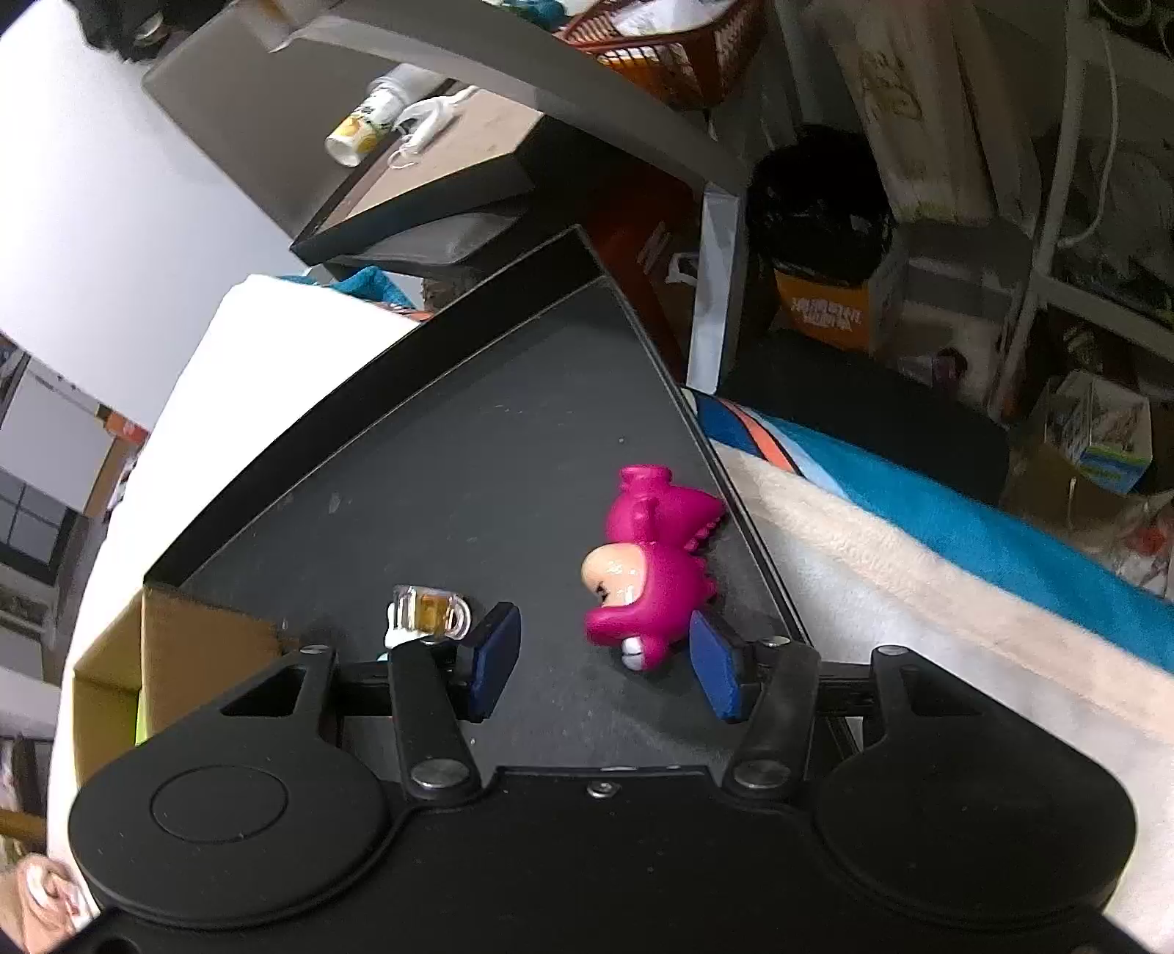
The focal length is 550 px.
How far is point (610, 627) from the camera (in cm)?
15.0
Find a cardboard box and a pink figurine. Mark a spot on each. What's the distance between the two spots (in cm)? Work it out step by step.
Cardboard box: at (177, 650), depth ≈ 16.1 cm
Pink figurine: at (650, 511), depth ≈ 16.5 cm
Gap in the image plane ≈ 19.3 cm
Depth gap = 16.5 - 16.1 = 0.4 cm
Straight-line distance = sqrt(gap in the image plane^2 + depth gap^2) = sqrt(19.3^2 + 0.4^2) = 19.3 cm
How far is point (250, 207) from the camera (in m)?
1.117
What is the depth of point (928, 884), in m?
0.034
